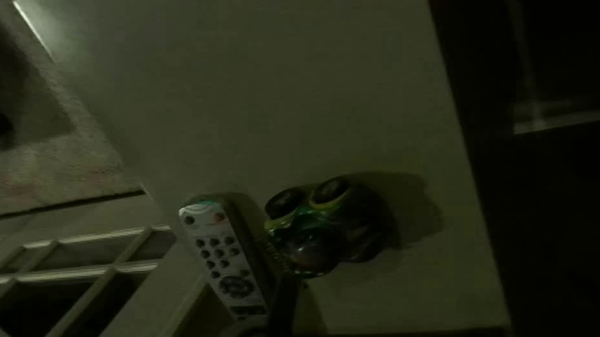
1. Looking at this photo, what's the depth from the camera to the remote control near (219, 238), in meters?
Estimated at 0.371 m.
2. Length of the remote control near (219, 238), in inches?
My estimate is 4.5 in.
